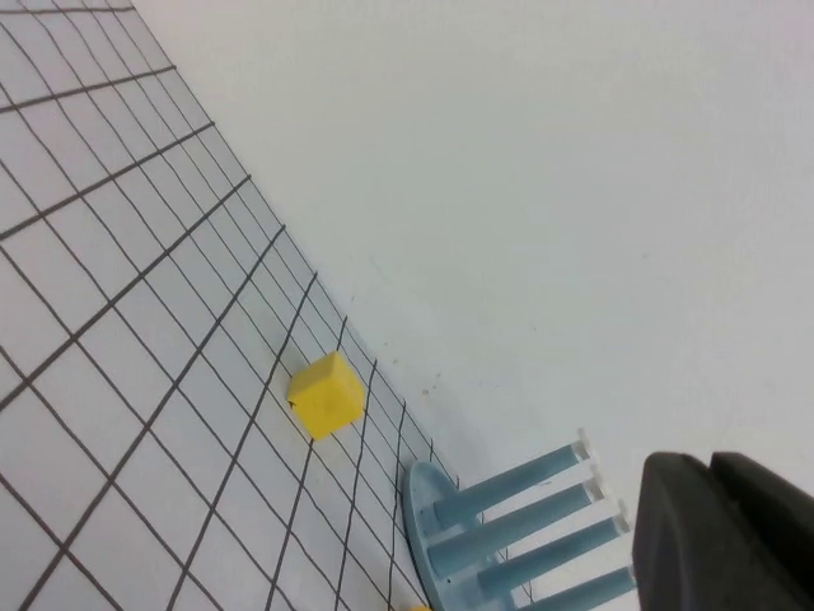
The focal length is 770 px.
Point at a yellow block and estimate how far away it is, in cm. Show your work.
Pixel: (326, 393)
Opposite edges: (295, 414), (356, 377)
Span in pixels = sqrt((356 - 295)**2 + (414 - 377)**2) = 71 px
Actual span ~ 4.4 cm
Depth = focal length * actual span / span in pixels = 770 * 4.4 / 71 = 47.7 cm
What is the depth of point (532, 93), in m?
0.602
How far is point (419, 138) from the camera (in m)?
0.615
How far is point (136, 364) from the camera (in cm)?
34.5
